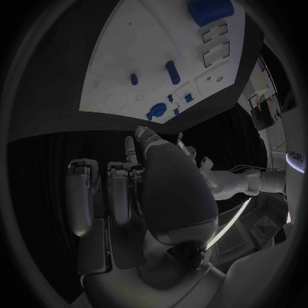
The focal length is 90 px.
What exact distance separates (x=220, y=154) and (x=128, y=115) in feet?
3.659

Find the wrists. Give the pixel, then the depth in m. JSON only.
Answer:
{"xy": [155, 111], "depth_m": 0.293}

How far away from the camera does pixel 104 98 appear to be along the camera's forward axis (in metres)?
0.176

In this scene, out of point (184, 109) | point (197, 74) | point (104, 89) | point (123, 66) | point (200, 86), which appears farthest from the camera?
point (184, 109)

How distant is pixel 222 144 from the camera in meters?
0.876

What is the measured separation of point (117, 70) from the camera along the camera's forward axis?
11.3 cm

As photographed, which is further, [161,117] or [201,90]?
[161,117]

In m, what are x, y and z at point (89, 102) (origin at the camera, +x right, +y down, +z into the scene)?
(-0.151, -0.101, 0.162)

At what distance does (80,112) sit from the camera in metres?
0.179

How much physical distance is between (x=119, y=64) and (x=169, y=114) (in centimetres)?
31.7

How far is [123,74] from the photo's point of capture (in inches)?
4.90

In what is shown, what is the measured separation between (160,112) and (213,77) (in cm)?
20.5

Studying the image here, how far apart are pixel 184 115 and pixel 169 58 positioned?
36.2 centimetres

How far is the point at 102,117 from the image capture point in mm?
242

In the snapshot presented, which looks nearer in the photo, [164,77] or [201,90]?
[164,77]

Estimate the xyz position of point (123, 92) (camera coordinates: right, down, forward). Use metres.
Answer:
(-0.067, -0.121, 0.183)

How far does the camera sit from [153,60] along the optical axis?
4.60 inches

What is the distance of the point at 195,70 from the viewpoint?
166 millimetres
